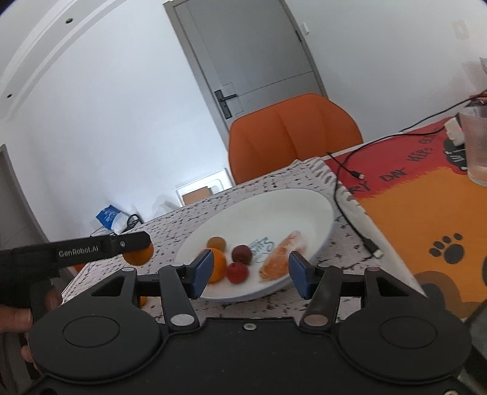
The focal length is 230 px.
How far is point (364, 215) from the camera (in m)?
0.242
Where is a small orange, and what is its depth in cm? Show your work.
Position in the image: (220, 272)
Edge pixels: (215, 248), (218, 281)
Size in pixels = √((218 - 215)² + (281 - 248)²) = 33 px
Physical size ≈ 3.7 cm
Distance from the camera = focal length × physical size / size in pixels = 230 × 3.7 / 33 = 25.8 cm
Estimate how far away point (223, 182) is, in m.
1.795
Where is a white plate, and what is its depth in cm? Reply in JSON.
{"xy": [259, 221], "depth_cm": 32.9}
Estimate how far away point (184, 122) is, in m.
1.637
